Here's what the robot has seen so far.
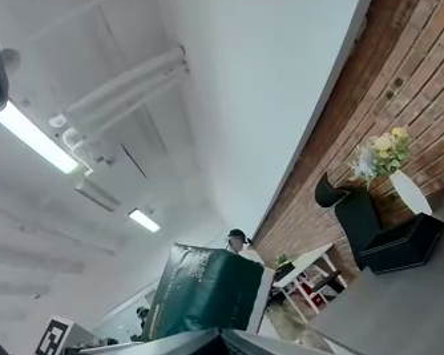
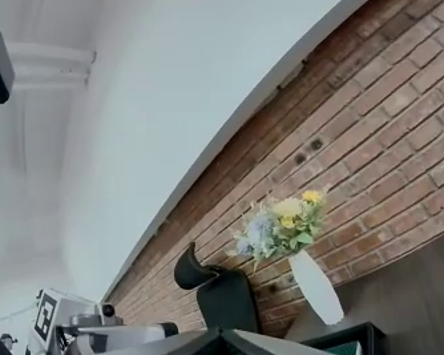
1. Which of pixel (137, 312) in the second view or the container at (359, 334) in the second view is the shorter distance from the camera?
container at (359, 334) in the second view
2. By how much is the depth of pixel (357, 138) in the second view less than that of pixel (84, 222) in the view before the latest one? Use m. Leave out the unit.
2.76
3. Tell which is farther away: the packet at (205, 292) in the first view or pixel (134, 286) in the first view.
pixel (134, 286) in the first view
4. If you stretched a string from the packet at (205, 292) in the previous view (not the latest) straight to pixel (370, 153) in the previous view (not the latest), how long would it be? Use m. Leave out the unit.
0.80
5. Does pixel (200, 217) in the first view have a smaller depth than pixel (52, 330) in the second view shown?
no
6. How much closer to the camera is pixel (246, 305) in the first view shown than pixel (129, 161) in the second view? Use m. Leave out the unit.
0.96
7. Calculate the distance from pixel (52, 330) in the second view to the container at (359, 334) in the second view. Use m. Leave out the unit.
0.42
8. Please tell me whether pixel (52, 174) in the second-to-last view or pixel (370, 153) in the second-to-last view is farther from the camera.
pixel (52, 174) in the second-to-last view
